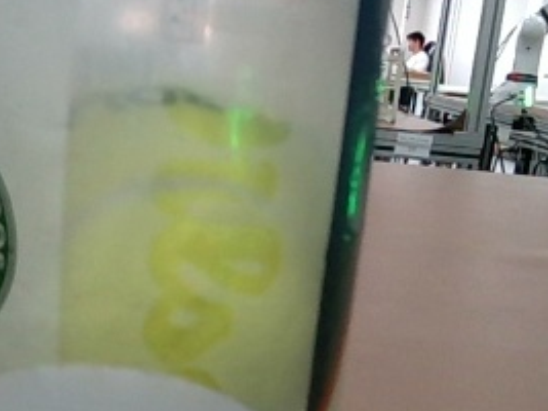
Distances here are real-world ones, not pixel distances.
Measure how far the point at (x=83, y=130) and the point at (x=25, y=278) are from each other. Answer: ~22mm
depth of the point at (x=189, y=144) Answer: ~98mm
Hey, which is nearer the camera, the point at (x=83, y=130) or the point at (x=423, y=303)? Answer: The point at (x=83, y=130)
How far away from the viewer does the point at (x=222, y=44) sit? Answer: ~97mm
